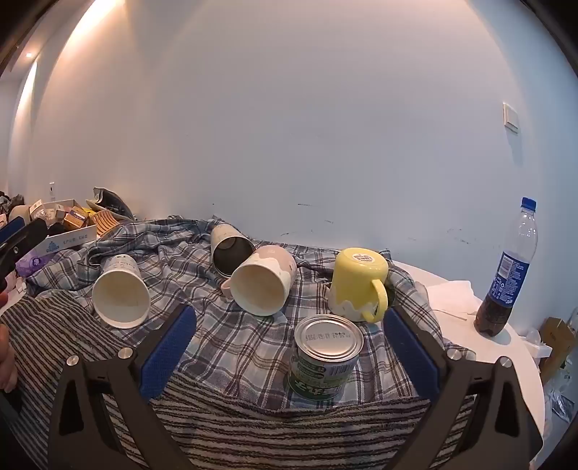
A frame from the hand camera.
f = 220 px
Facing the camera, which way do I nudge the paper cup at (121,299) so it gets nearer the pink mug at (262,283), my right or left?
left
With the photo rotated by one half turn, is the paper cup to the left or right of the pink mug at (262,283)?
right
